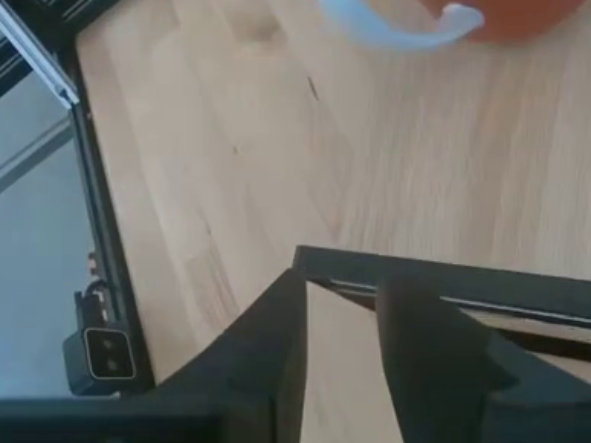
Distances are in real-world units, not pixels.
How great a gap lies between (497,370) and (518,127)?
0.160 meters

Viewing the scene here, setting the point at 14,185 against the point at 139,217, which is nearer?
the point at 139,217

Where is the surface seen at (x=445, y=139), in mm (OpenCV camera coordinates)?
(65, -35, 212)

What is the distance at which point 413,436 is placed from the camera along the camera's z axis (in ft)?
0.284

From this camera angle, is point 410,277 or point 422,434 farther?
point 410,277

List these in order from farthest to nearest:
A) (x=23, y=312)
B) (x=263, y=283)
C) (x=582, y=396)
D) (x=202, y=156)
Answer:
(x=23, y=312), (x=202, y=156), (x=263, y=283), (x=582, y=396)

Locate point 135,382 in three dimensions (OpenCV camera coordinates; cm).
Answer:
(-13.1, 13.1, 40.8)

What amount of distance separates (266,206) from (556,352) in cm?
23.9

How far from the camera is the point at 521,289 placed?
15.0 cm

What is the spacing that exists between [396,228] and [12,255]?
2.133 m

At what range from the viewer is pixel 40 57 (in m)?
0.569

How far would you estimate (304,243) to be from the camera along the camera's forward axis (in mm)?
393

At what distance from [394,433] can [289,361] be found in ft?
0.941

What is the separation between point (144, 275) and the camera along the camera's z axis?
1.511 feet

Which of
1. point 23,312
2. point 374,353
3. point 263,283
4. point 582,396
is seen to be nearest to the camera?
point 582,396

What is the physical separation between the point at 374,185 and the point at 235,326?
0.506ft

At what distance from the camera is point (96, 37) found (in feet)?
2.020

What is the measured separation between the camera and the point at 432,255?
0.654 feet

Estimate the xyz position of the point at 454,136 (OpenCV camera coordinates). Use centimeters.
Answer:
(6.8, -3.6, 21.0)

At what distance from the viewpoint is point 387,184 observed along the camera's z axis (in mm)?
218

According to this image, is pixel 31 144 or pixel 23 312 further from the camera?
pixel 31 144

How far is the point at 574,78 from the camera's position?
19.4 centimetres

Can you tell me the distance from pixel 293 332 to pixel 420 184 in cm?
14.9
